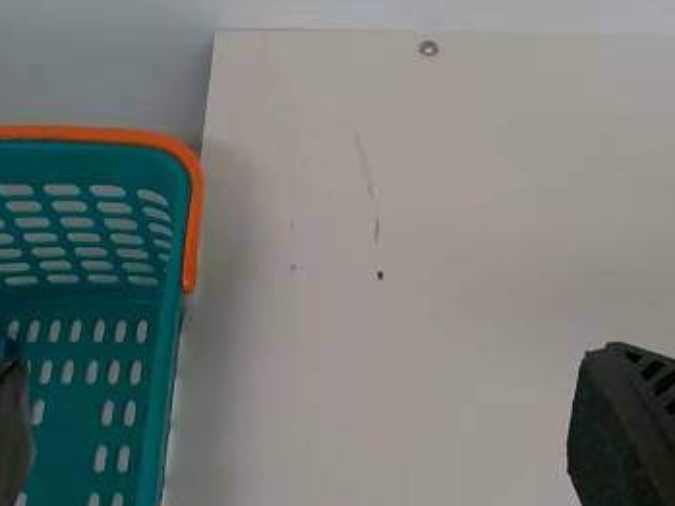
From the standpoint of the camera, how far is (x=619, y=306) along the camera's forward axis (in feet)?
1.591

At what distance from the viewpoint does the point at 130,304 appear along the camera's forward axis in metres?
0.644

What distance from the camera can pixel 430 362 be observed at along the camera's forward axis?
0.468 m

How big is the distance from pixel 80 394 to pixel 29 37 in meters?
0.289

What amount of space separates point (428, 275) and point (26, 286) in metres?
0.349

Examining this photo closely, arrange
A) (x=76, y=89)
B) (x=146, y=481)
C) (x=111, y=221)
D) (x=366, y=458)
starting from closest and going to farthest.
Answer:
(x=146, y=481)
(x=366, y=458)
(x=111, y=221)
(x=76, y=89)

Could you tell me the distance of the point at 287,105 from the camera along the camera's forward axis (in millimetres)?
574

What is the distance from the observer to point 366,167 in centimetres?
54.5

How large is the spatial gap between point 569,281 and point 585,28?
227 millimetres

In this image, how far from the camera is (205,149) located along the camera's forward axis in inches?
21.93

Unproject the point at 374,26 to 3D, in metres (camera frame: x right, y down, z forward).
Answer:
(0.029, -0.178, 0.605)

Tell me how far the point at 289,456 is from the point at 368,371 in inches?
2.81

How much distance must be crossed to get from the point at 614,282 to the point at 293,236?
0.709 ft

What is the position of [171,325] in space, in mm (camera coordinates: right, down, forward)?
(-91, 40, 416)

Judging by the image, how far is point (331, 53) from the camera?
1.966 ft

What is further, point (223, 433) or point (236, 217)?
point (236, 217)

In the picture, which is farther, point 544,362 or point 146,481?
point 544,362

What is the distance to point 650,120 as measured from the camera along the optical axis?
561 mm

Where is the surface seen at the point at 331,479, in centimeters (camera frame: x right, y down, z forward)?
(-0.3, 13.2, 43.1)

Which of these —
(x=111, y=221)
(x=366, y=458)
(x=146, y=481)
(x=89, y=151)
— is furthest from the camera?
(x=111, y=221)

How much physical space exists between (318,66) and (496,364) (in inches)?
10.73

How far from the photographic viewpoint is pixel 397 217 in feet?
1.714

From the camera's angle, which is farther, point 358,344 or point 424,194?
point 424,194
